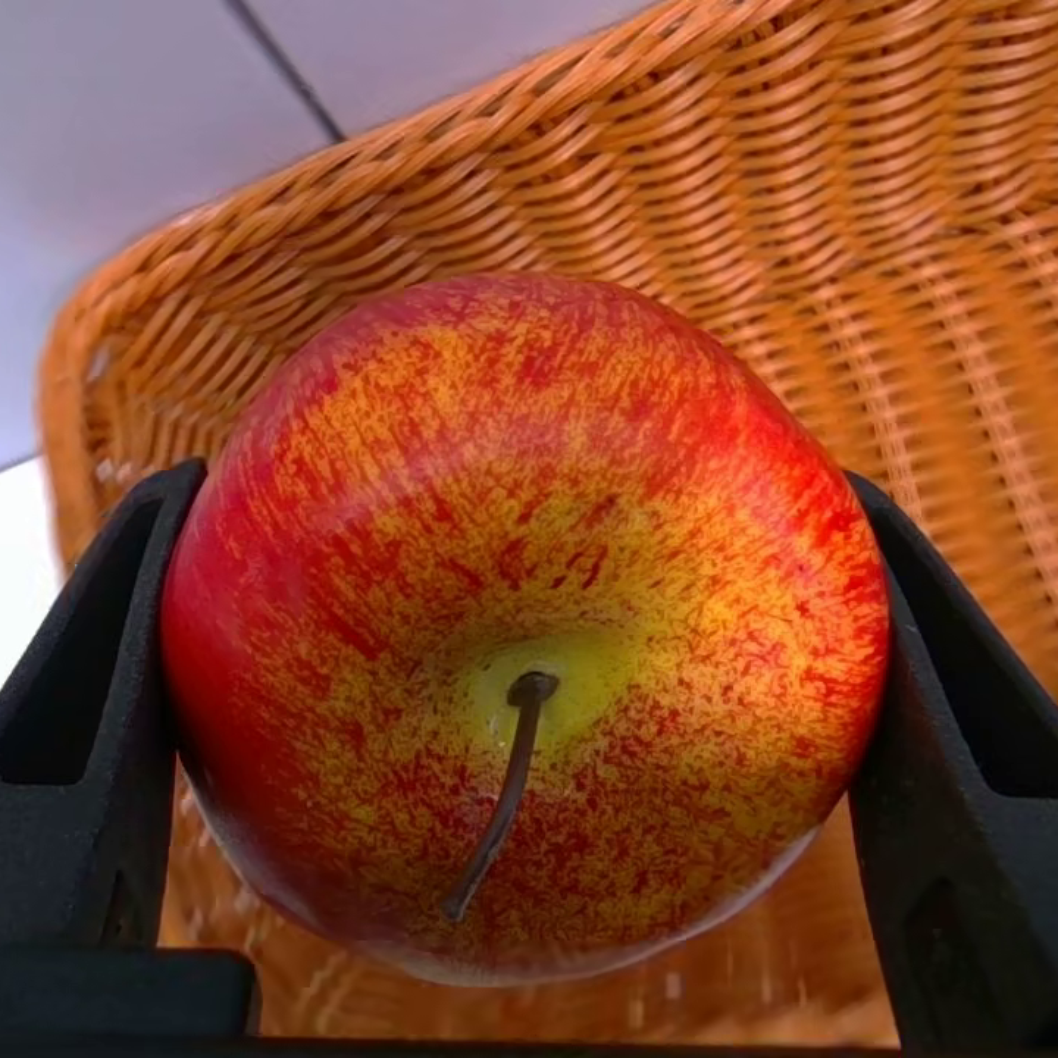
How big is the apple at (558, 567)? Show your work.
Physical size ≈ 6.8 cm
Endpoints: (366, 953), (682, 319)
Apparent size = √((682 − 366)² + (953 − 319)²) = 708 px
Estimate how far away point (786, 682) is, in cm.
8.3
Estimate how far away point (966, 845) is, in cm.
7.5
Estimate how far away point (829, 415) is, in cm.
23.8
